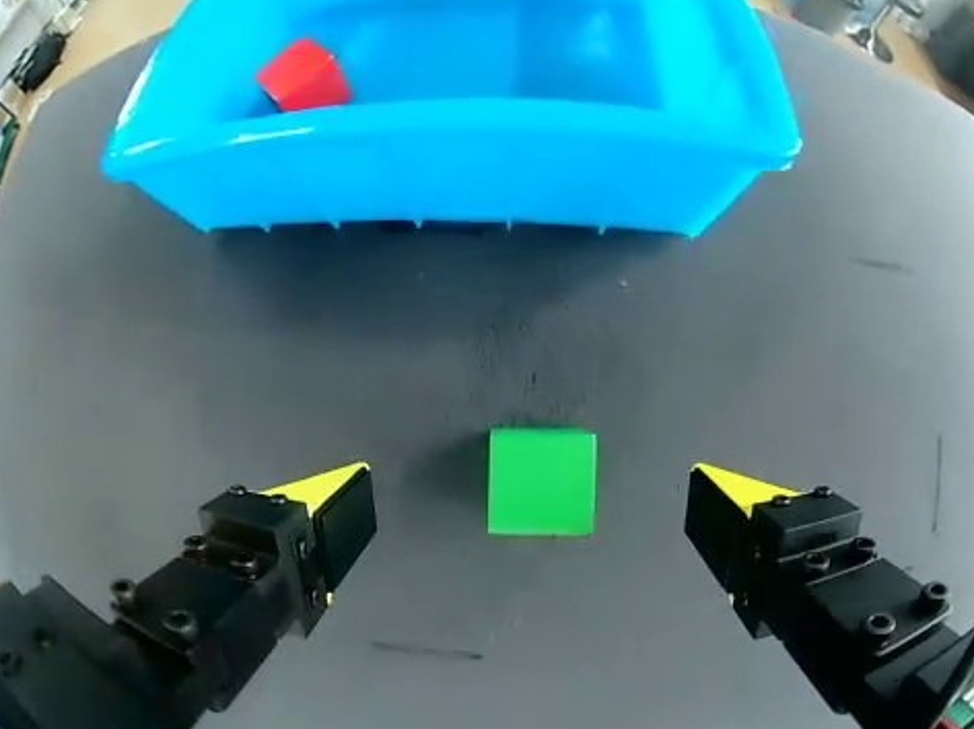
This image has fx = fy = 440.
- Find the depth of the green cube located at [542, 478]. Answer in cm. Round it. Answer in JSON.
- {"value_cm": 11}
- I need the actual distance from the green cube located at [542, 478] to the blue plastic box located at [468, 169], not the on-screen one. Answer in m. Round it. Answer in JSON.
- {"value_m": 0.09}
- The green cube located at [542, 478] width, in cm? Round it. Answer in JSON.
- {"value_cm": 3}
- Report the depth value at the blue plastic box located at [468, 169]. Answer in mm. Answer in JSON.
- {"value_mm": 119}
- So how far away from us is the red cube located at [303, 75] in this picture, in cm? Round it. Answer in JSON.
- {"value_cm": 14}
